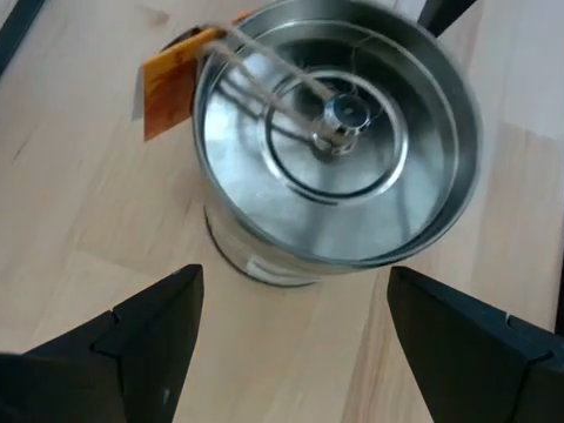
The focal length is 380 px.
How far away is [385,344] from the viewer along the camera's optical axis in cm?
17.8

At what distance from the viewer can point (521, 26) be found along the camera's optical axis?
0.239 m

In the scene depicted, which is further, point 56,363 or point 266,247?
point 266,247

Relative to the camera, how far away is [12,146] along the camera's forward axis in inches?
6.64

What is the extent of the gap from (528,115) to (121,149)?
0.223 metres

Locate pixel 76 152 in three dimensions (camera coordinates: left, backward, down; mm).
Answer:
(97, -173, -28)

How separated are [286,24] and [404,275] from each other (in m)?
0.080

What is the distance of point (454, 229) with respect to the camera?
0.651ft

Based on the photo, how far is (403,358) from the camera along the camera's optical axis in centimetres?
17.8

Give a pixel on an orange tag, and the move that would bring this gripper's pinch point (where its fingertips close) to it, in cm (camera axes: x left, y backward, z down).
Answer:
(168,81), offset (3.8, -0.4, -6.0)

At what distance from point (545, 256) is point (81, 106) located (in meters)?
0.247

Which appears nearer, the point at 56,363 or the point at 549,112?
the point at 56,363

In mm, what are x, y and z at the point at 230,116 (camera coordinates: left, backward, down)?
(15, -108, -27)

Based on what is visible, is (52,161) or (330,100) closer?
(330,100)

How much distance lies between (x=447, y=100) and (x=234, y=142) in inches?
2.62

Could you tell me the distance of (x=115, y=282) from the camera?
163mm

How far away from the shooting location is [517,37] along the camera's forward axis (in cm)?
23.7

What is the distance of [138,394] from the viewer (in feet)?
0.208
